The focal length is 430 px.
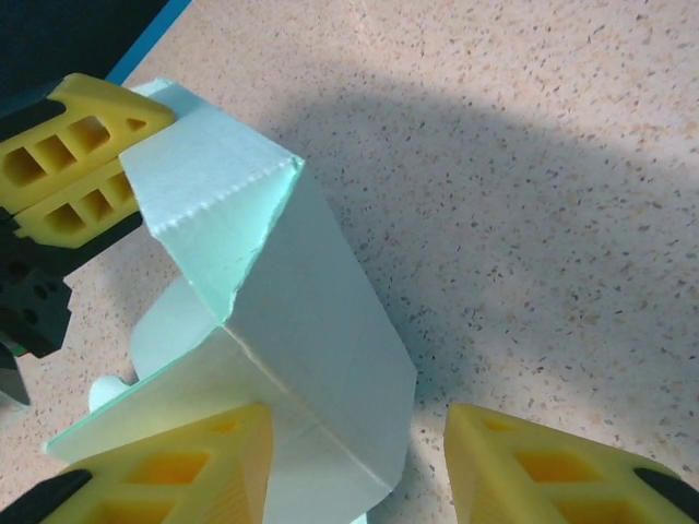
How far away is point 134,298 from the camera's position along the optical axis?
1.093ft

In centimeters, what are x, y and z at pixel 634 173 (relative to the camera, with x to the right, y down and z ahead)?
(12.6, -4.2, 18.8)

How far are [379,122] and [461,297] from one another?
0.136 m

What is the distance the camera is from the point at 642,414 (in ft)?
0.504

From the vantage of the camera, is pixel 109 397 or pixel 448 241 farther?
pixel 109 397

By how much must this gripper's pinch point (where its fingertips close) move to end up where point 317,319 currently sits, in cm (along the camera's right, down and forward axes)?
(-1.0, -2.2, 1.0)

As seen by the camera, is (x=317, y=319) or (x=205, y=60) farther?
(x=205, y=60)

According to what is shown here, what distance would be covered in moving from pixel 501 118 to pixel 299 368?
19.9cm

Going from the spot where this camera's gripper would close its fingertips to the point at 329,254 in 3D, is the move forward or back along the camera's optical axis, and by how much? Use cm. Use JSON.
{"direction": "forward", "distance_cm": 2.0}

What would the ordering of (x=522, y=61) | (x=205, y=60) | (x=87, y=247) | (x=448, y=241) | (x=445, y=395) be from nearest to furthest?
(x=87, y=247)
(x=445, y=395)
(x=448, y=241)
(x=522, y=61)
(x=205, y=60)

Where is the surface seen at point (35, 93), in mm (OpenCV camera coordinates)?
(-105, -58, 141)

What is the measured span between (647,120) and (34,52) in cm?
66.6

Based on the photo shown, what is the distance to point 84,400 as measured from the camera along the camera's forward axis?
313 mm

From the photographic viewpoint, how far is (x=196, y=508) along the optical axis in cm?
5.5

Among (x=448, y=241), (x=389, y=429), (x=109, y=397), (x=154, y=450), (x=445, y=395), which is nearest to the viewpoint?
(x=154, y=450)

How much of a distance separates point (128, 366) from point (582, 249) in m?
0.298

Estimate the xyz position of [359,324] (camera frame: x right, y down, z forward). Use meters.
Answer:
(0.003, 0.017, 0.124)

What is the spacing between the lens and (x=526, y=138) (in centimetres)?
22.1

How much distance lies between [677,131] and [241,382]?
0.692 feet

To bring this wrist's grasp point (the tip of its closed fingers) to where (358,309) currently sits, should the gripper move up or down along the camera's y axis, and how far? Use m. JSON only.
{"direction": "up", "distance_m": 0.022}

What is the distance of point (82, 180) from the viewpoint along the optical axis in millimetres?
145

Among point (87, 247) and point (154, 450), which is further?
point (87, 247)

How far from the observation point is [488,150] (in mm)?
230

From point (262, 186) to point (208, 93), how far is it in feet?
1.178

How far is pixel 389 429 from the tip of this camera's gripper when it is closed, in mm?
39

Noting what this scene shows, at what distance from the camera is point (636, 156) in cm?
19.1

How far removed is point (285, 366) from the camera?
0.088m
